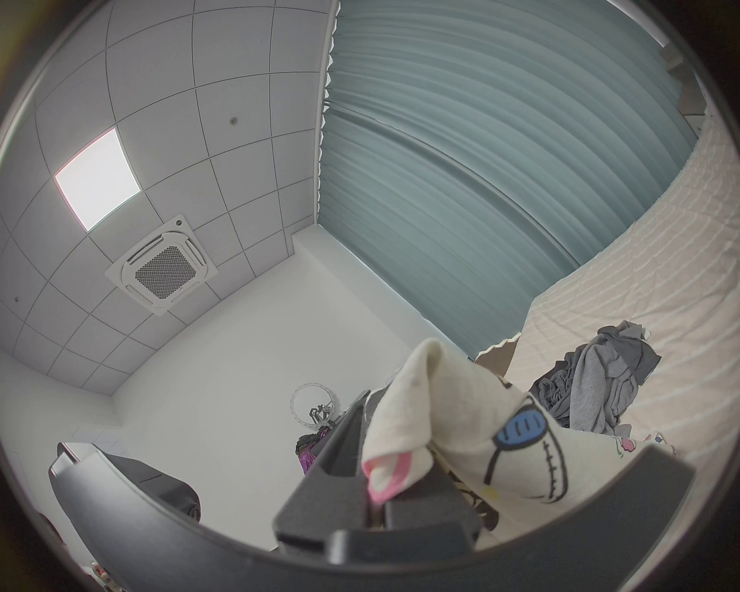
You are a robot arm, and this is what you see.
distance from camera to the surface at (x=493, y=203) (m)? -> around 1.15 m
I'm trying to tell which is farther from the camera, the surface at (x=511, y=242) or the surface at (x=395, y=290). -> the surface at (x=395, y=290)
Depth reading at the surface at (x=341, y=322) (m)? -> around 2.56 m
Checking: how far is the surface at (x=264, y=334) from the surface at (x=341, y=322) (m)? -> around 1.00 m
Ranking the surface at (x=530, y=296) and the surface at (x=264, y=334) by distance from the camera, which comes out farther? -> the surface at (x=264, y=334)
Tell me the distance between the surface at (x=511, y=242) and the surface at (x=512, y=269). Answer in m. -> around 0.23 m
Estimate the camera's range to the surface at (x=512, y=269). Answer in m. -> around 1.32 m
